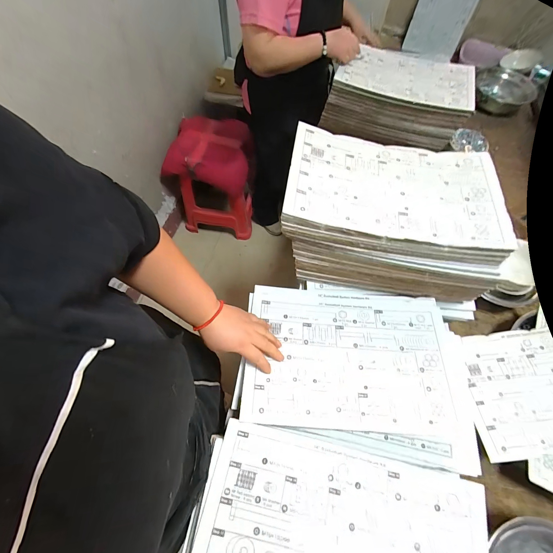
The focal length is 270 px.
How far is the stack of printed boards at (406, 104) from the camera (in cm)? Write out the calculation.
Opposite edges: (331, 85), (474, 113)
Actual size ≈ 45.3 cm
Apparent size = √((474 − 331)² + (113 − 85)²) = 146 px
Distance = focal length × actual size ÷ apparent size = 270 × 45.3 ÷ 146 = 83.8 cm
